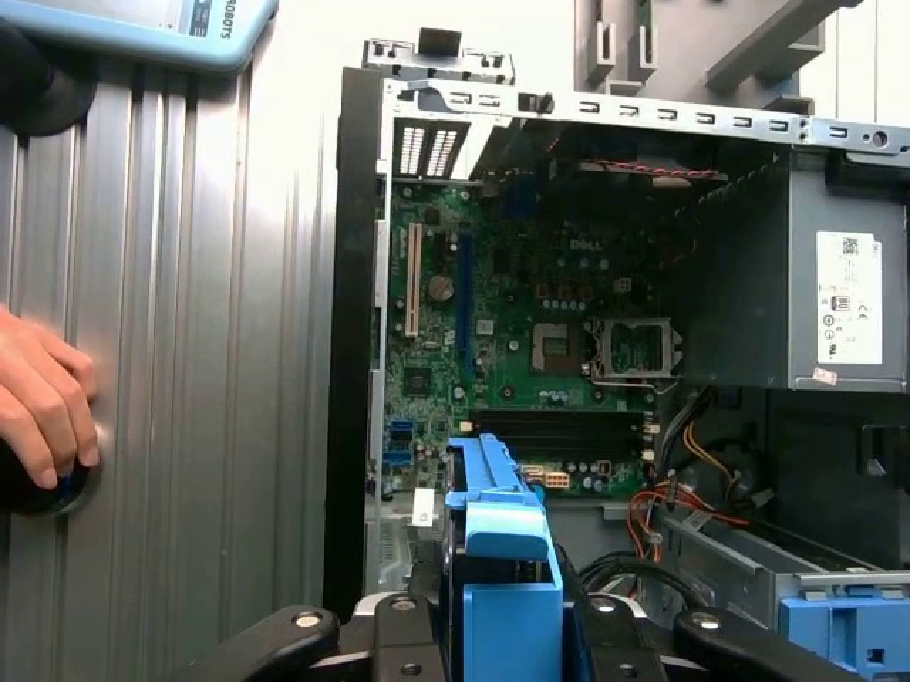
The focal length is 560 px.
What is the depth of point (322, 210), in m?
0.445
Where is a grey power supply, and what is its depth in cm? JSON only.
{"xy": [839, 284], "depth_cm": 32.8}
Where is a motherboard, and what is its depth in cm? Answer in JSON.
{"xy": [553, 327], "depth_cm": 44.6}
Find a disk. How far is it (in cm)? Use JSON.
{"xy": [498, 569], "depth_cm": 12.1}
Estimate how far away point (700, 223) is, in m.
0.415
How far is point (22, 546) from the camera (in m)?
0.412
